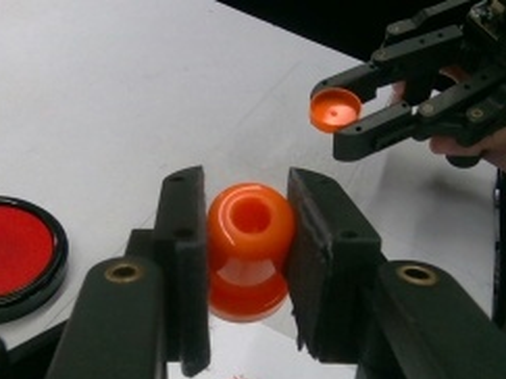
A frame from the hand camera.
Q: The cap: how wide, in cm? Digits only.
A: 2.8
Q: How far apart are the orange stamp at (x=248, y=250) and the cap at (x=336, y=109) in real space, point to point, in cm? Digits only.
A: 16.5
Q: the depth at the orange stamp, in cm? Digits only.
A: 9.9
